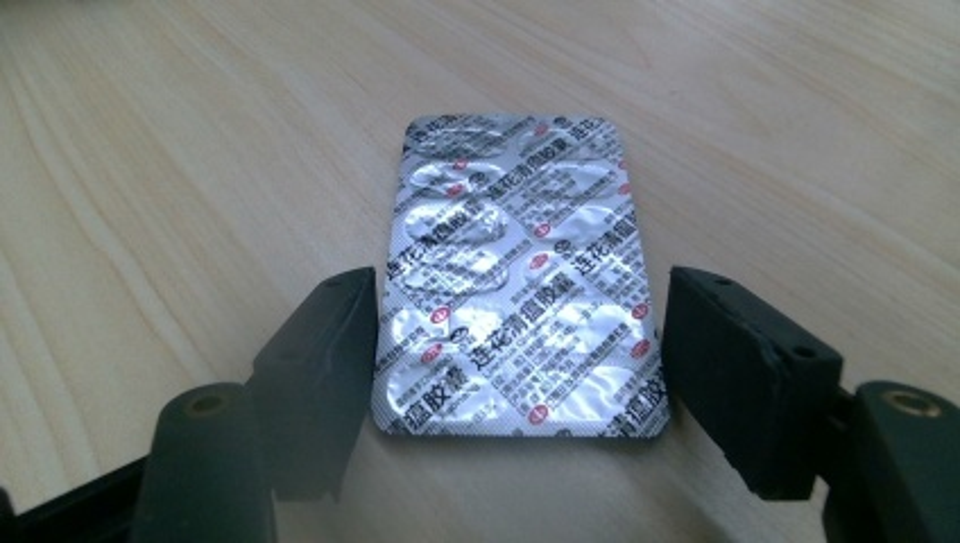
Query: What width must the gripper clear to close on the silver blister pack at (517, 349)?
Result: 50 millimeters
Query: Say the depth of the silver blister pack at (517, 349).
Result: 88 millimeters
